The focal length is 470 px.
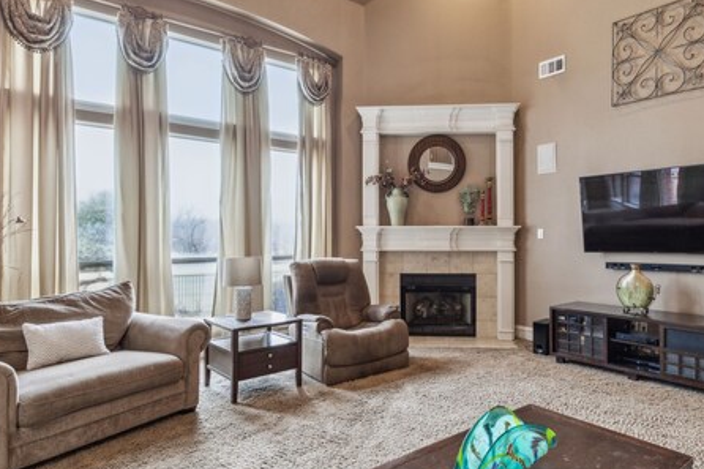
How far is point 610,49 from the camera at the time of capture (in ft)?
14.8

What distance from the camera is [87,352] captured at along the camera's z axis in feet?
10.5

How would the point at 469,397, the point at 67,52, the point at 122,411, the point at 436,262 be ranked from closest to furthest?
the point at 122,411 < the point at 469,397 < the point at 67,52 < the point at 436,262

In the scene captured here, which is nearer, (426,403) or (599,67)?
(426,403)

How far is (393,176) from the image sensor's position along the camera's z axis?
573 cm

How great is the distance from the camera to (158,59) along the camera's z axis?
4687 mm

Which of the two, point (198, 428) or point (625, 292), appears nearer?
point (198, 428)

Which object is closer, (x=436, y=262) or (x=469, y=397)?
(x=469, y=397)

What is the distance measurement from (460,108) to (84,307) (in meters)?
4.14

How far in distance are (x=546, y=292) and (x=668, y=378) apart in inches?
67.2

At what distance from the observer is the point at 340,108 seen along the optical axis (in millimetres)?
5917

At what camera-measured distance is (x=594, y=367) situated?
4057mm

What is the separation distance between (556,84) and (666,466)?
14.7 ft

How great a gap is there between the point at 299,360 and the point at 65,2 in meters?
3.49

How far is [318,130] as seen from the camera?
591 cm

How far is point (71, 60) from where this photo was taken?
4.34m

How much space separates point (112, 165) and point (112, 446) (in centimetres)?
261

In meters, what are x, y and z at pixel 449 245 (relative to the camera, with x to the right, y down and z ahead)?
(1.15, 0.13, 5.40)

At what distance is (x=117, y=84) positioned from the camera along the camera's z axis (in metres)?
4.57

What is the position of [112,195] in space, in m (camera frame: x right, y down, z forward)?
(-2.11, -0.35, 4.54)

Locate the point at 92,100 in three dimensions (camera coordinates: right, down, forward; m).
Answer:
(-2.25, -1.17, 4.49)

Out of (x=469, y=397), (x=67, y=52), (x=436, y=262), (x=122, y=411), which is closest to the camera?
(x=122, y=411)

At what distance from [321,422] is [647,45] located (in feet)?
14.4
